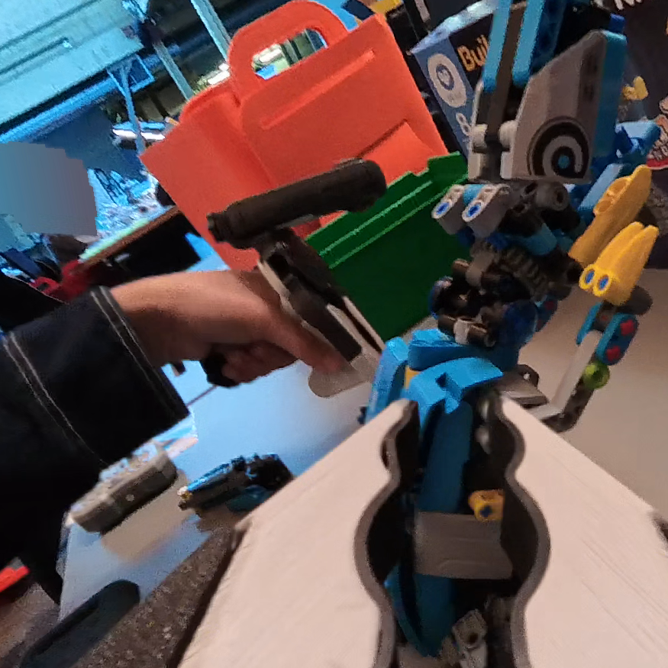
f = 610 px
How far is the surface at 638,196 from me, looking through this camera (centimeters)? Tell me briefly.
The depth of the surface at 638,196 is 19.7 cm.
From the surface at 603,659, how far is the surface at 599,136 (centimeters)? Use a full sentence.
The direct distance between the surface at 603,659 and the surface at 599,136 works out to 16.6 cm.
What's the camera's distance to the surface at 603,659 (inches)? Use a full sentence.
Relative to the camera, the surface at 603,659 sits at a depth of 2.4 in.
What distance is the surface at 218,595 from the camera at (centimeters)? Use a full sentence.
From the viewpoint of this photo, the surface at 218,595 is 8.1 cm away.
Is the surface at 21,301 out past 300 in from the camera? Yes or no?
no
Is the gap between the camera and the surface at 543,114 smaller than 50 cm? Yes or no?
yes
